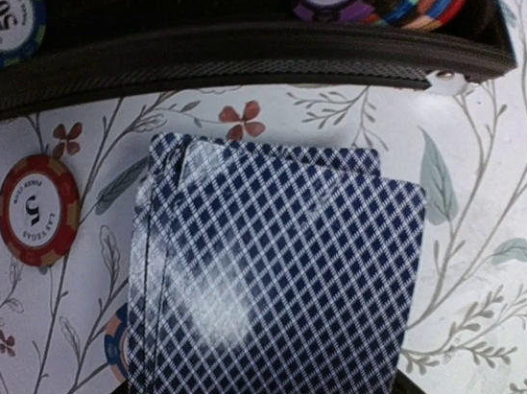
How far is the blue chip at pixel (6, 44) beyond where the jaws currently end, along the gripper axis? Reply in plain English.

Around 1.2 inches forward.

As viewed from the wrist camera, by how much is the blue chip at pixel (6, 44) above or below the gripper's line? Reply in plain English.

4.3 inches up relative to the gripper axis.

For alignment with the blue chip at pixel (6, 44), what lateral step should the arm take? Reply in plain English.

I'd say 3.5 inches to the left.

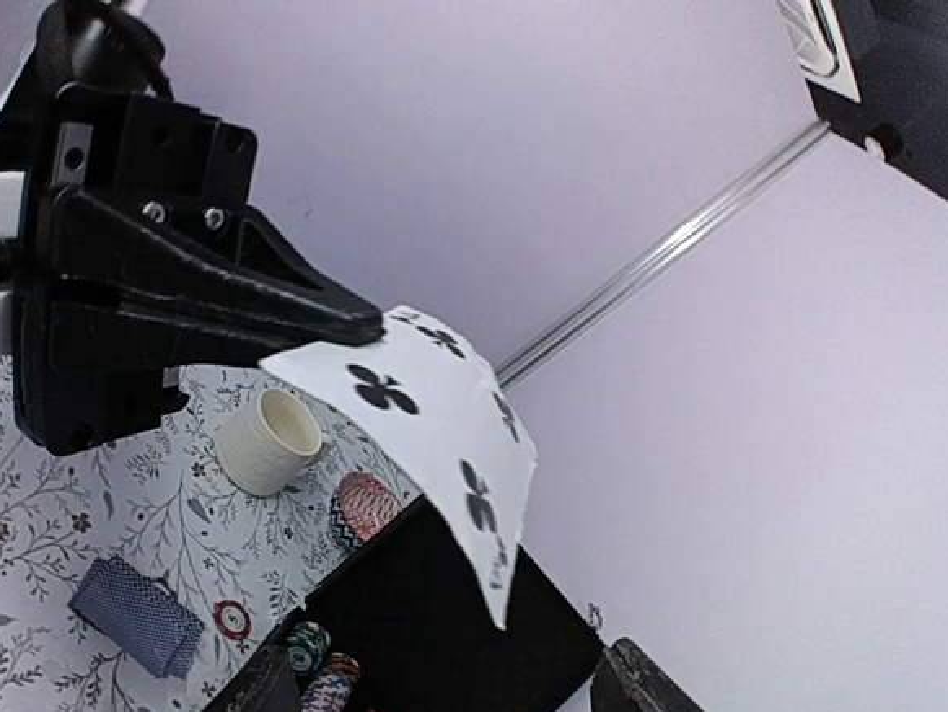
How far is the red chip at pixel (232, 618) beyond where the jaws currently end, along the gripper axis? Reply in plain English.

Around 10.5 inches forward.

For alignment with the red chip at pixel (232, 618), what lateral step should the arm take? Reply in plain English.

I'd say 7.6 inches to the left.

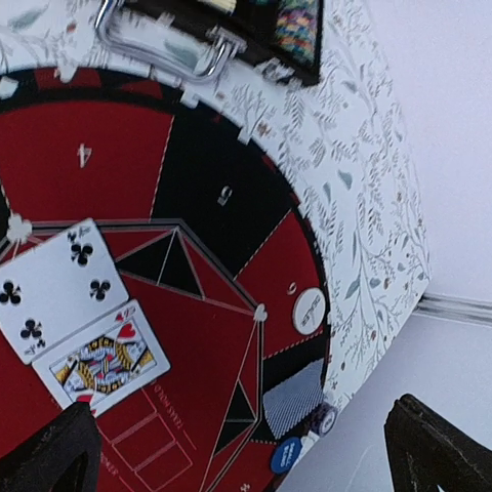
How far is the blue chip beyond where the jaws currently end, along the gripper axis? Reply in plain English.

Around 5.8 inches forward.

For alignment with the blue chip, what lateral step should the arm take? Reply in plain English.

I'd say 2.2 inches to the right.

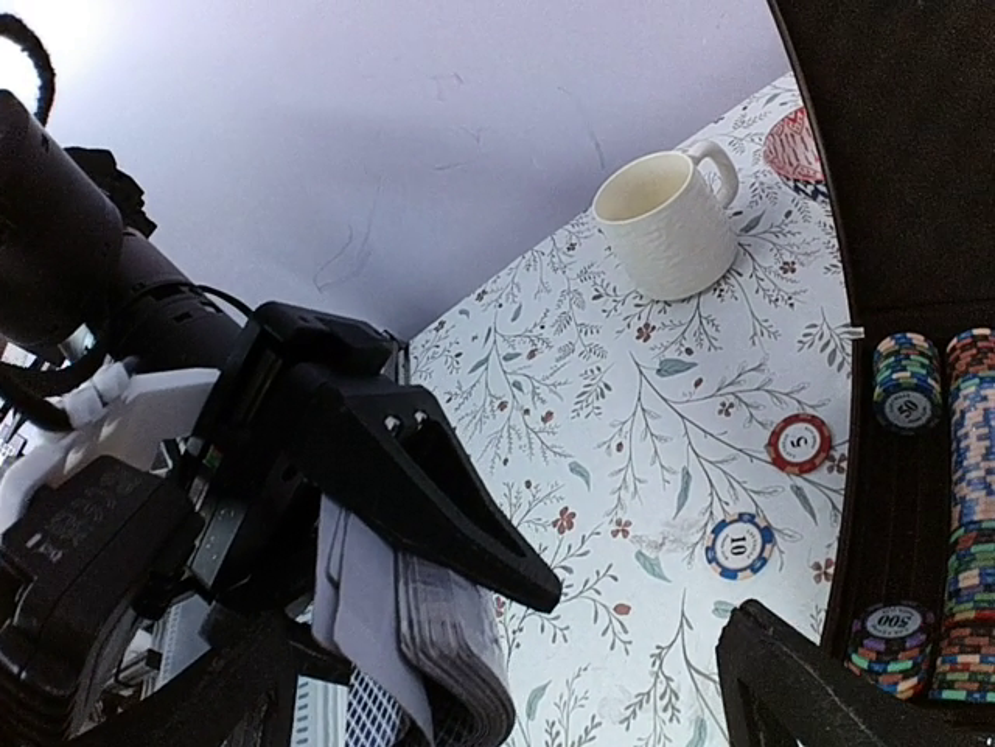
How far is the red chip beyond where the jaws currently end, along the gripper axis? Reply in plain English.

Around 6.7 inches forward.

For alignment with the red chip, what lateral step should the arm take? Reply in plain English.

I'd say 6.9 inches to the right.

